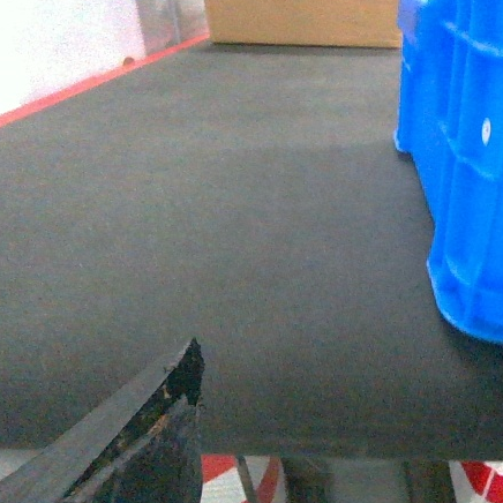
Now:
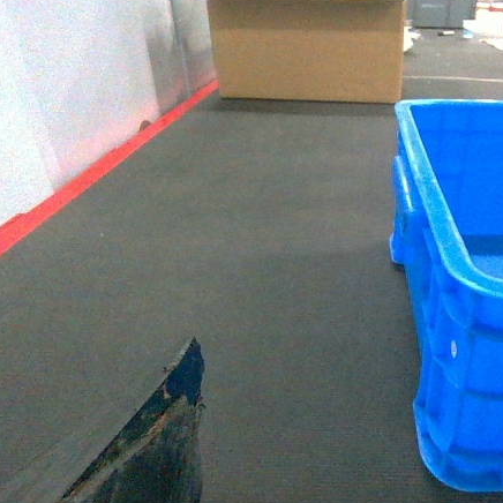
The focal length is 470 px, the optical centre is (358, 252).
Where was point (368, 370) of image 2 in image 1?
[372, 238]
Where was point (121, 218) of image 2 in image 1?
[94, 122]
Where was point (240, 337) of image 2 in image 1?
[221, 211]
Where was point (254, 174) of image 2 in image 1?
[244, 93]
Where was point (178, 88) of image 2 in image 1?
[167, 36]
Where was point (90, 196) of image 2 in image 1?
[62, 106]
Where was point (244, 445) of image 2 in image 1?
[219, 301]
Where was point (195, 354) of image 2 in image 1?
on the gripper
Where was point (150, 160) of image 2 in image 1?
[132, 83]
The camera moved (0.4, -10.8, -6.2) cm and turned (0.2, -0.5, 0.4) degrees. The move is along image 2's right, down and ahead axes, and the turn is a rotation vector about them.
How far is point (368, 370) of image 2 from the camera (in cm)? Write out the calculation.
Match in image 1: (372, 238)
Lens distortion: small
With the camera's turn undone = (372, 238) rotated by (-0.2, 0.5, -0.4) degrees = (376, 240)
Parallax in y = 240 - 370 = -130 px
Pixels from centre = 240 - 252 = -12 px
Depth = (focal length × move down - pixels from centre × move ahead) / parallax = (470 × (-10.8) - (-12) × (-6.2)) / (-130) = (-5076 - 74.4) / (-130) = -5150.4 / (-130) = 39.6 cm
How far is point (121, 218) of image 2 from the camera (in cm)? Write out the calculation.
Match in image 1: (94, 122)
Lens distortion: small
With the camera's turn undone = (94, 122) rotated by (-0.2, 0.5, -0.4) degrees = (99, 126)
Parallax in y = 126 - 218 = -92 px
Pixels from centre = 126 - 252 = -126 px
Depth = (focal length × move down - pixels from centre × move ahead) / parallax = (470 × (-10.8) - (-126) × (-6.2)) / (-92) = (-5076 - 781.2) / (-92) = -5857.2 / (-92) = 63.7 cm
